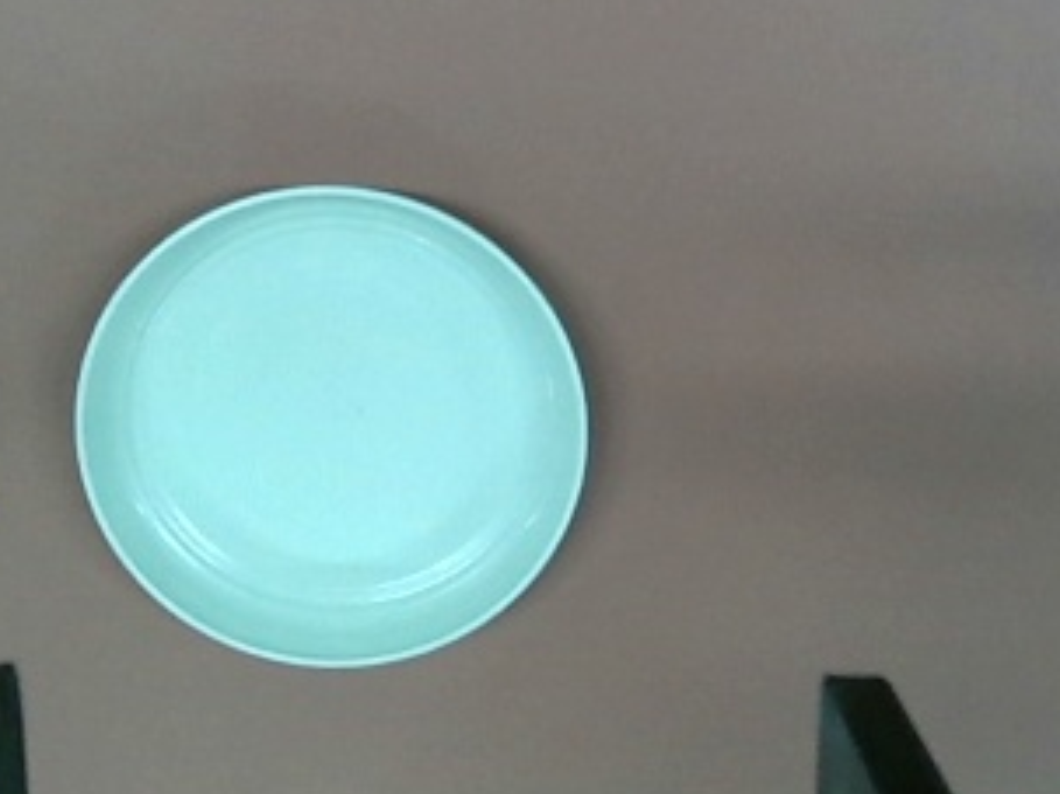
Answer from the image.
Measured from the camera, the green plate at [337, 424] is 54.4 cm away.
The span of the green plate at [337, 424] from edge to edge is 19.8 cm.
